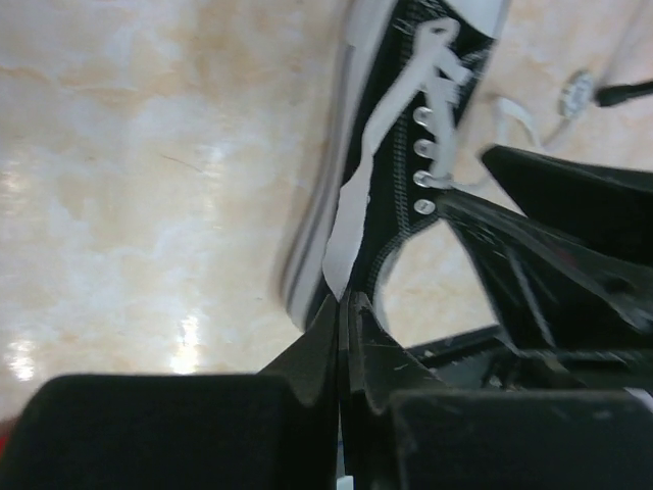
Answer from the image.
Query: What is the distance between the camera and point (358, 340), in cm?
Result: 10.0
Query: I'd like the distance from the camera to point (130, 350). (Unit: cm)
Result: 24.4
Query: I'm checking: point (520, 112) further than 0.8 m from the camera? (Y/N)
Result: N
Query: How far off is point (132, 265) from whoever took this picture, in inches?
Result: 8.7
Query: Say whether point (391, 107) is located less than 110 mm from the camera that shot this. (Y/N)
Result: N
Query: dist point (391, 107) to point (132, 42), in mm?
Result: 117
